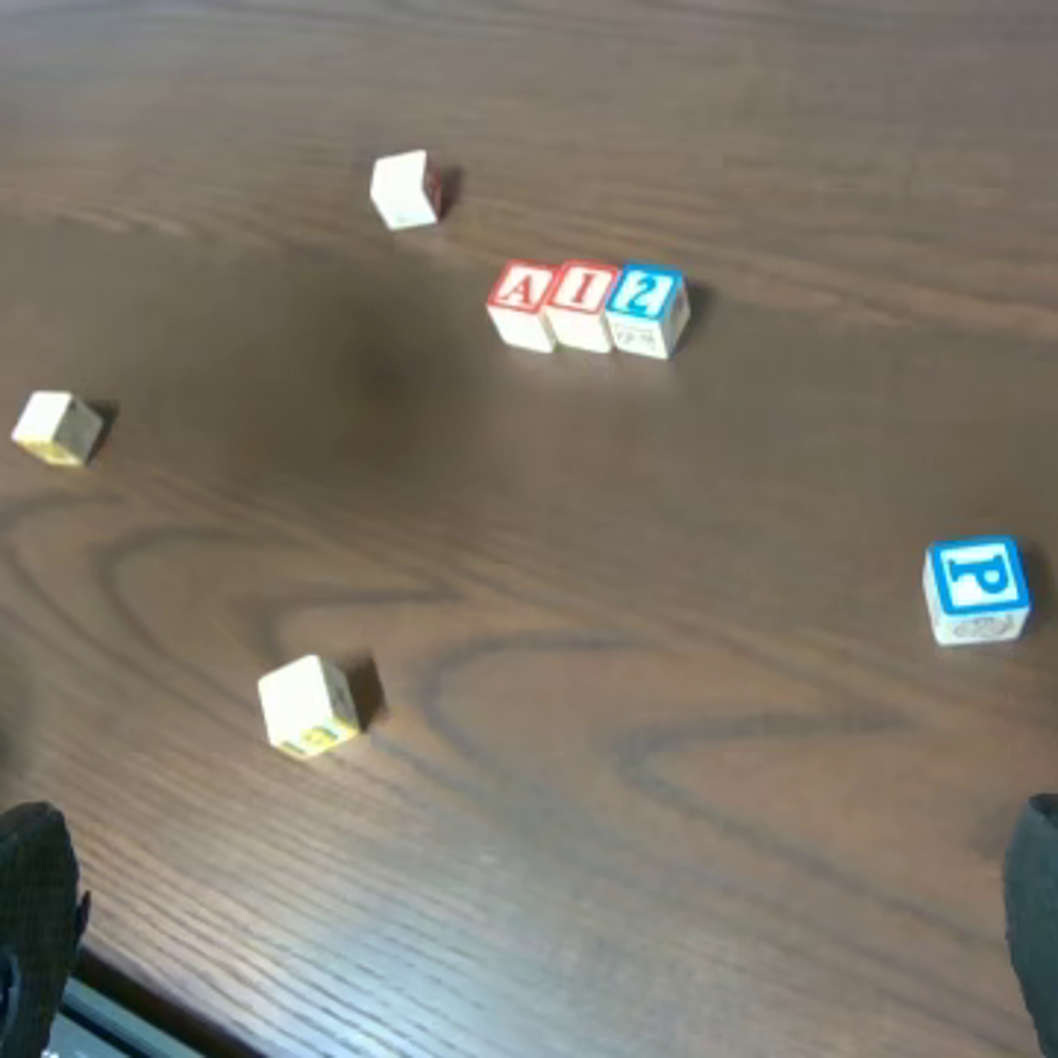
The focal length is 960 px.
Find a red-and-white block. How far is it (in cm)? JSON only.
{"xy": [518, 298], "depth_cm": 47.0}
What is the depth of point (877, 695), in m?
0.36
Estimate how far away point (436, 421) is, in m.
0.49
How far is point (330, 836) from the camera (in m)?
0.40
